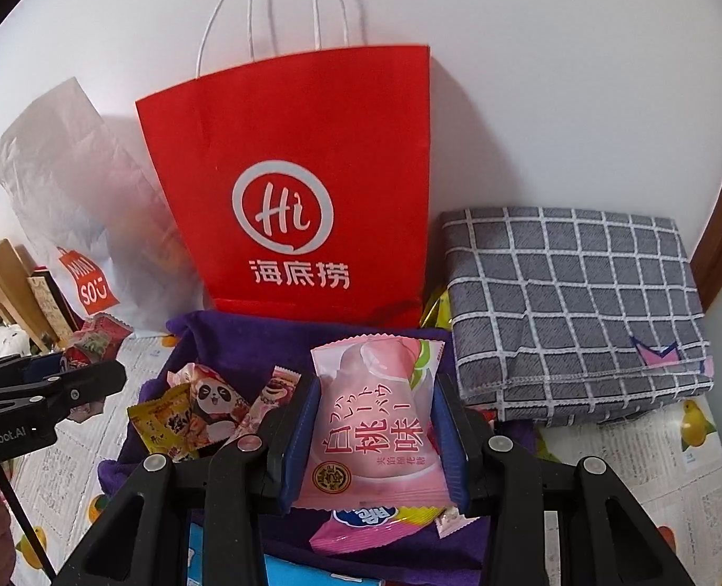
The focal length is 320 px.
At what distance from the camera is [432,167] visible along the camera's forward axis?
315 millimetres

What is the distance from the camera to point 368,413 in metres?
0.098

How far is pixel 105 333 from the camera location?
0.143m

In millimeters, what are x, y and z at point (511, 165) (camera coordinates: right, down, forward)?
(157, -136, 297)

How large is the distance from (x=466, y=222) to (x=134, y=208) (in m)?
0.351

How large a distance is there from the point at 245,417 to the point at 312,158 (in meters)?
0.207

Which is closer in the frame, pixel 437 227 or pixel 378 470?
pixel 378 470

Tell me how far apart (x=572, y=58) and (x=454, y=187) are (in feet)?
0.653

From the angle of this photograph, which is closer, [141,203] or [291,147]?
[291,147]

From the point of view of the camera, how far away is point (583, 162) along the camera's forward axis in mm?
272

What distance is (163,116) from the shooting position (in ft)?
0.612

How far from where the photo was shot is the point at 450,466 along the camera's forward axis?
0.076 metres

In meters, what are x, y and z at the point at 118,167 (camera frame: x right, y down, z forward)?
(-0.246, -0.127, 0.240)

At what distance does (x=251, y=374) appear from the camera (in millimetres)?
305

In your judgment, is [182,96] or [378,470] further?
[182,96]

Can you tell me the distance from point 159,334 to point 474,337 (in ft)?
1.186

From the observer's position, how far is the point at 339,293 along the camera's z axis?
0.950 ft
